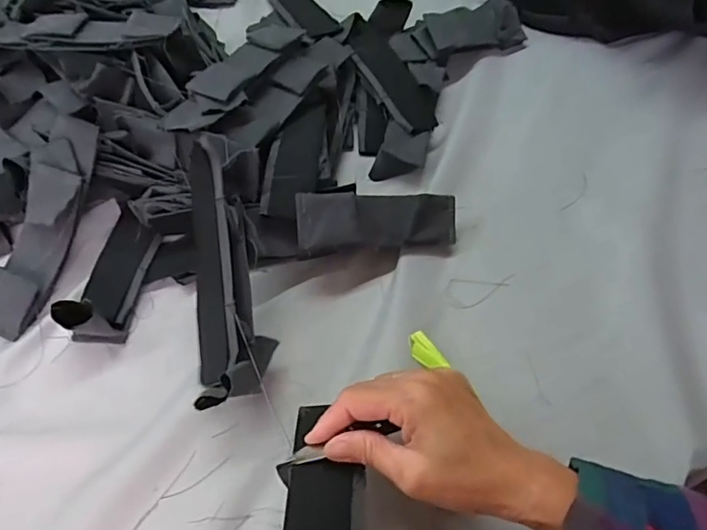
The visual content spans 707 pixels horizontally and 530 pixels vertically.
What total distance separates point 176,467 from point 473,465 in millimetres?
222

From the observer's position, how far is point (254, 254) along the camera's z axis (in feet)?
1.29

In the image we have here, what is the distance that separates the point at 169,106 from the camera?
0.47 metres

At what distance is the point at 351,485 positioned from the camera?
1.022 feet

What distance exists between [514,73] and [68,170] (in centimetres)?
49.2

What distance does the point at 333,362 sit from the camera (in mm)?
426

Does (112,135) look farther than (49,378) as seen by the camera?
Yes

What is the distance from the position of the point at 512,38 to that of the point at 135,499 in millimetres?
626

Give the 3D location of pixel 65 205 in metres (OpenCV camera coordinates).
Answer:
(-0.244, -0.051, 0.438)

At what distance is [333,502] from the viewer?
0.30 m

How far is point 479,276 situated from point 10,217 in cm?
44.0

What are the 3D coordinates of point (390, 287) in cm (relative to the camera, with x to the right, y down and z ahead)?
(3.3, 2.0, 46.4)

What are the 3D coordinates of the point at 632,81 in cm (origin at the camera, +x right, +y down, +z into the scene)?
(33.4, -22.0, 61.9)

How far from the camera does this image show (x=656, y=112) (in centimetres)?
59.2

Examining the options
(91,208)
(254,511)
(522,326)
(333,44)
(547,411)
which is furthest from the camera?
(333,44)

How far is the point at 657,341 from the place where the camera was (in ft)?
1.42

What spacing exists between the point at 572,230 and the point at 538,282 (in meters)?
0.07

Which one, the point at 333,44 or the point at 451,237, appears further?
the point at 333,44

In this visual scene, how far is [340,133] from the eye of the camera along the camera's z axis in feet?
1.76

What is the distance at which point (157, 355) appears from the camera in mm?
430

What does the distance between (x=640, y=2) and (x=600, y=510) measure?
21.43 inches

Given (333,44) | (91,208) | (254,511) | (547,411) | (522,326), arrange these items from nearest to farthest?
(254,511)
(547,411)
(522,326)
(91,208)
(333,44)

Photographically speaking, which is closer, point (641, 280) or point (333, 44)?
point (641, 280)
